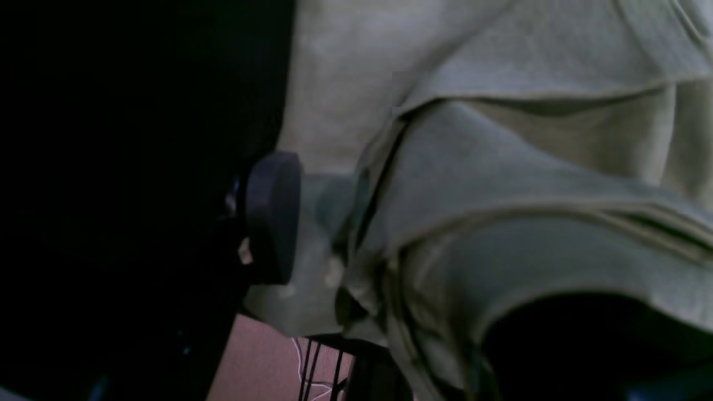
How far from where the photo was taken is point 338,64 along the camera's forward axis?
131 mm

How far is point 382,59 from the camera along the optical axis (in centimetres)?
12.9

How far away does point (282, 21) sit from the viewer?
0.137 m

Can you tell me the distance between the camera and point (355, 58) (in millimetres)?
130

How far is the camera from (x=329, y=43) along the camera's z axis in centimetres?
13.1

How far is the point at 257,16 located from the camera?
0.140 metres

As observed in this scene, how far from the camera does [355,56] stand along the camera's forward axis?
13.0 cm

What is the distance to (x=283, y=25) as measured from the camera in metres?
0.136

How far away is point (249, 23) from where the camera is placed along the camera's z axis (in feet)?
0.460

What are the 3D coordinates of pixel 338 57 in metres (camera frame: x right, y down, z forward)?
(-0.008, -0.062, 0.131)
